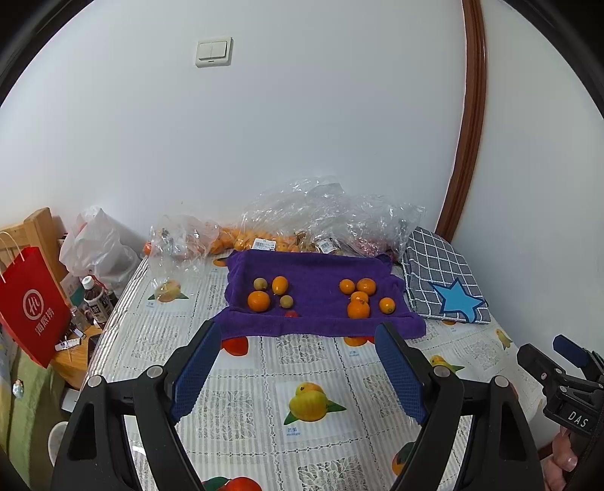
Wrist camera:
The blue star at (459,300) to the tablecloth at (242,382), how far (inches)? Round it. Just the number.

20

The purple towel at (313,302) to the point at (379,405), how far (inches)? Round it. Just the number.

9

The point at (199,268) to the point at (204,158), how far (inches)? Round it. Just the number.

11

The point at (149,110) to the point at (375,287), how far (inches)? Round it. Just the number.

29

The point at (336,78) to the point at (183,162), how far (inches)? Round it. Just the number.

18

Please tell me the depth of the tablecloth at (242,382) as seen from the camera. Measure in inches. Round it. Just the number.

12

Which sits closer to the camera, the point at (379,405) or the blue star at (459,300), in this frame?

point at (379,405)

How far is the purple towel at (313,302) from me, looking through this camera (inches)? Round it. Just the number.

18

